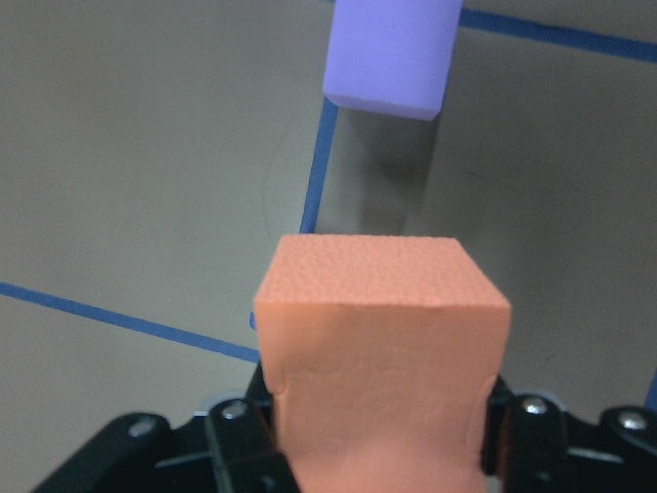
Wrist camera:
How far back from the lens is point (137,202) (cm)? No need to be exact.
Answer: 32 cm
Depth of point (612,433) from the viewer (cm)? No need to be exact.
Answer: 10 cm
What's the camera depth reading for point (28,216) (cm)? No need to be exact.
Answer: 34 cm
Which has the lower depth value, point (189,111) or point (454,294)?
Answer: point (454,294)
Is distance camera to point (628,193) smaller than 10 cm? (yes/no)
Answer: no
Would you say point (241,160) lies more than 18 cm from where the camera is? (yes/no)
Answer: yes
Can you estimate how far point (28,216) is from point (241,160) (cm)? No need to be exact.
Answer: 16 cm
